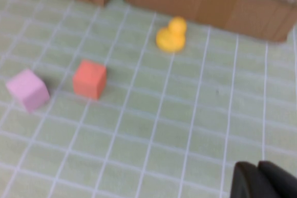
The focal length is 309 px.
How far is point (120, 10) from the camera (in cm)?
53.8
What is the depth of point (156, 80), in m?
0.46
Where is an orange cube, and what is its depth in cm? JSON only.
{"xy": [90, 79], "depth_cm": 40.7}
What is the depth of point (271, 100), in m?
0.46
